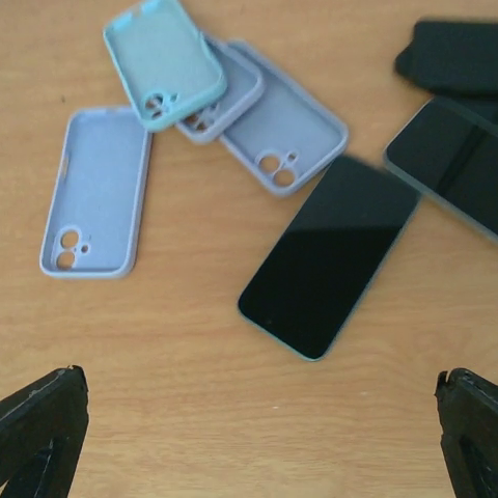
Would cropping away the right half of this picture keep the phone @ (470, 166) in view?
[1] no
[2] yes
[1]
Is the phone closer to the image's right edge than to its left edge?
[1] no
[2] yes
[2]
